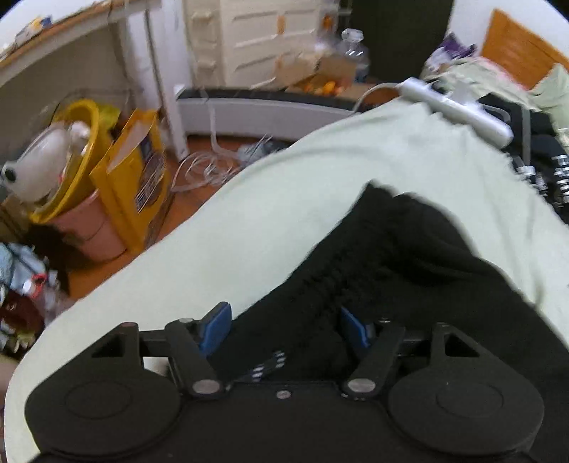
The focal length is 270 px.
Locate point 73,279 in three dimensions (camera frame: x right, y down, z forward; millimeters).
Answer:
(-744, 128, 712)

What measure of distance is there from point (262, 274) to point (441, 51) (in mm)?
1690

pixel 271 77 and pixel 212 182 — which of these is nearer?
pixel 212 182

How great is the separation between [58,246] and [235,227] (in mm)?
1026

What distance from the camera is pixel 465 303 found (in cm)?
14.4

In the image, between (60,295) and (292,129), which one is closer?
(60,295)

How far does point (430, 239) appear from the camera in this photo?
16.2 centimetres

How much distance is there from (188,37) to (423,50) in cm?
140.0

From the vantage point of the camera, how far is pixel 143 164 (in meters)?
0.587

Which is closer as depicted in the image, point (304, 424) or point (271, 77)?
point (304, 424)

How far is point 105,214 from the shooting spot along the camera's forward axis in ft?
1.987

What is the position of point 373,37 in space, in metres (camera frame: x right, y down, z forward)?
(0.608, -1.410, 1.356)

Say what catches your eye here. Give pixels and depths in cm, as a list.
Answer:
- black garment (391, 256): 16.8 cm
- pale green bed sheet (284, 185): 24.9 cm
- white power strip (458, 107): 34.7 cm
- pink bin (89, 228): 59.7 cm
- yellow bag (135, 177): 57.7 cm

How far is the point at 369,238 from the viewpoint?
0.561ft

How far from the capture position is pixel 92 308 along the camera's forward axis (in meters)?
0.174

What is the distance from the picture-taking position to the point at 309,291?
15.1 cm

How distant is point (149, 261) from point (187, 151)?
95.8 cm

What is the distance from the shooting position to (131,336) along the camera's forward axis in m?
0.078
